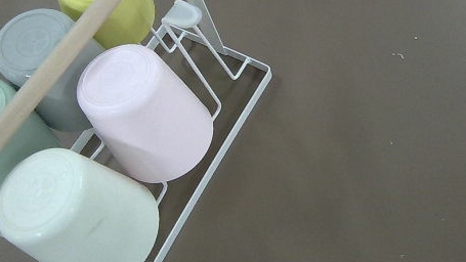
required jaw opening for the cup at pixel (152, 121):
6.3 centimeters
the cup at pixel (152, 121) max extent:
10.0 centimeters
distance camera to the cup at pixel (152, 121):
30.0 centimeters
